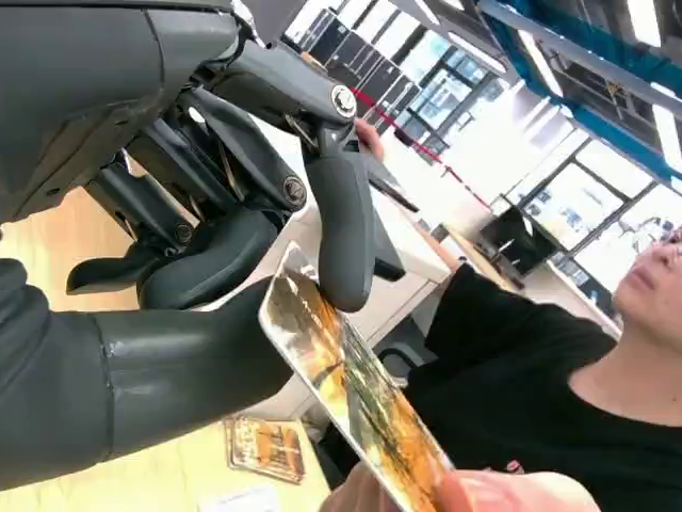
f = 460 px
### Which is at less depth: the surface at column 520, row 403 or the surface at column 491, row 320? Answer in a sentence.
It's the surface at column 520, row 403.

### What's the depth of the surface at column 551, row 440 in this frame? Tell me briefly.
Roughly 20.0 in from the viewpoint.

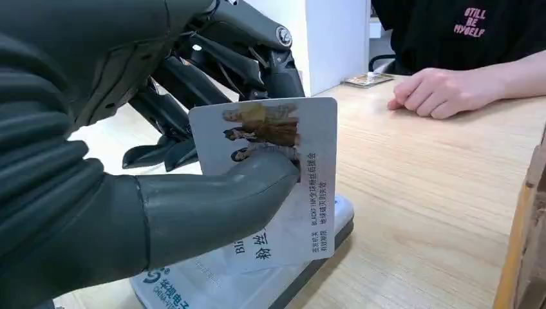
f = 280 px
### What's the depth of the surface at column 520, row 80 in this frame? Tell me briefly.
Roughly 14.1 in from the viewpoint.

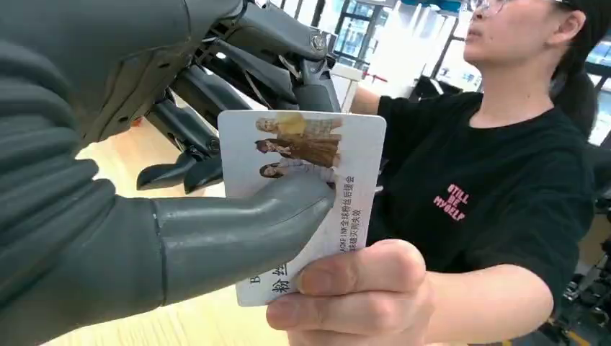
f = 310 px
### What's the depth of the surface at column 550, row 124 in this frame? Tell me briefly.
Roughly 18.2 in from the viewpoint.

